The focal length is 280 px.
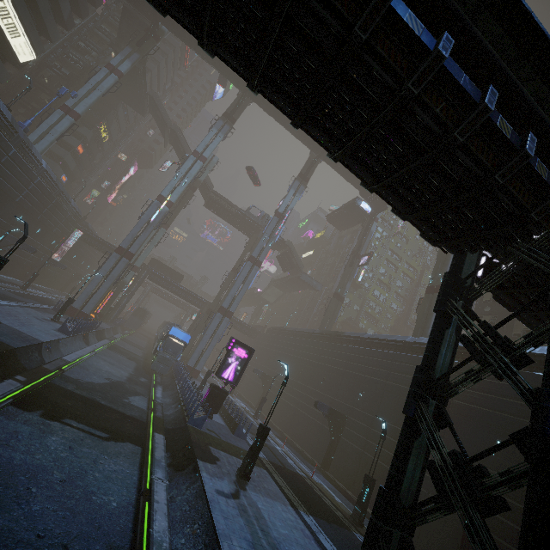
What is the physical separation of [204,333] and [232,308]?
5.22 m

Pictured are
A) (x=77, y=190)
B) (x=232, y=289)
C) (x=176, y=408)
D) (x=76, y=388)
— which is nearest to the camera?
(x=76, y=388)

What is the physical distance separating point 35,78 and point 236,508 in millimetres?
65699

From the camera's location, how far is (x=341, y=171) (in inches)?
1937

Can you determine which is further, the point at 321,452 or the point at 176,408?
the point at 321,452

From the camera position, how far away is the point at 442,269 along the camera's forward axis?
32.3 m

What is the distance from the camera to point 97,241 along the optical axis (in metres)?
50.5

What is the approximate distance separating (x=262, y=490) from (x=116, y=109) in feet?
227

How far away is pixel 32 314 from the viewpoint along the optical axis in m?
23.7

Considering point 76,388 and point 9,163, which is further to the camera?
point 9,163

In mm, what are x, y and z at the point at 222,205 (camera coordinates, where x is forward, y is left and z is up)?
(55281, 10624, 13907)

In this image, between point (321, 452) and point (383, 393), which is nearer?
point (383, 393)

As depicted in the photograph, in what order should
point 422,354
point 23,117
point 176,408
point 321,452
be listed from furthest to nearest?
point 23,117, point 321,452, point 422,354, point 176,408

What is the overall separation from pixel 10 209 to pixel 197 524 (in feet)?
126

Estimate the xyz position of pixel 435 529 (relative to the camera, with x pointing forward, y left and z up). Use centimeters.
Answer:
(1612, -940, -1494)

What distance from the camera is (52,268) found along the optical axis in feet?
160

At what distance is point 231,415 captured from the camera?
22141 mm

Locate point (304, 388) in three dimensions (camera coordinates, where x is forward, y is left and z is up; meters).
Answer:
(34.59, -3.73, -14.22)

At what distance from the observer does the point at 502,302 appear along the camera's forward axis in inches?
376

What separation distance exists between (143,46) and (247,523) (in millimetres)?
55507

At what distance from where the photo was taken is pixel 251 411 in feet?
116

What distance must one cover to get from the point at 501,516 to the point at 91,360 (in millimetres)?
29790

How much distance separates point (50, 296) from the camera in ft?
136
